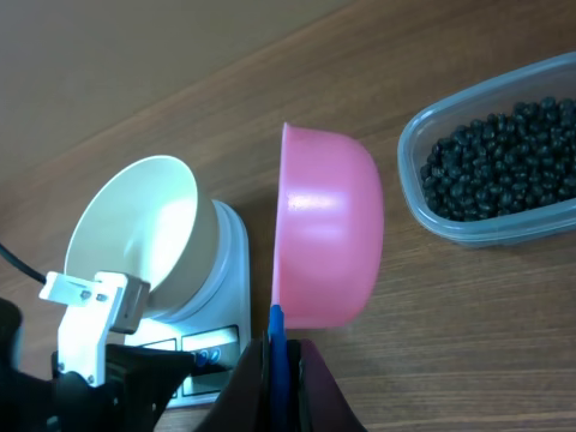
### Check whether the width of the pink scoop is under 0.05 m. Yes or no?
yes

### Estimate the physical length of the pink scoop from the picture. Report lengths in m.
0.056 m

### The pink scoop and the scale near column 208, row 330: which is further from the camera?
the scale

